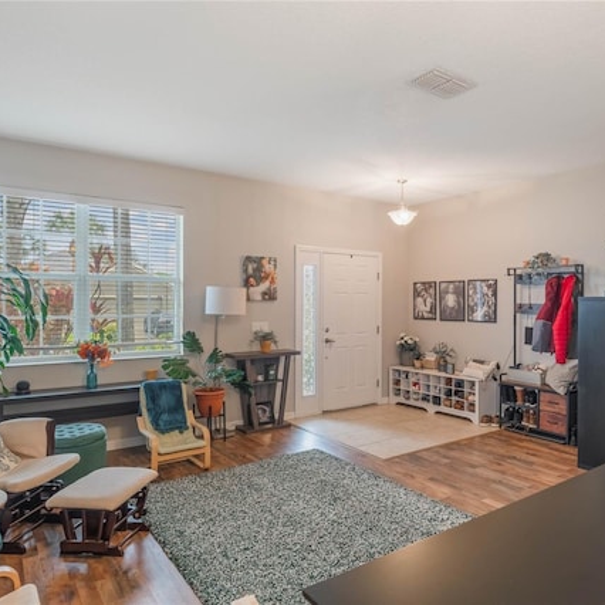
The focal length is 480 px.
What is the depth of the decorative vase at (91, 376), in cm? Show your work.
Edges: (92, 361), (91, 389)
True size ≈ 25.4 cm
Apparent size = √((92 - 91)² + (389 - 361)²) = 28 px
Depth = focal length · true size / apparent size = 480 · 25.4 / 28 = 435.4 cm
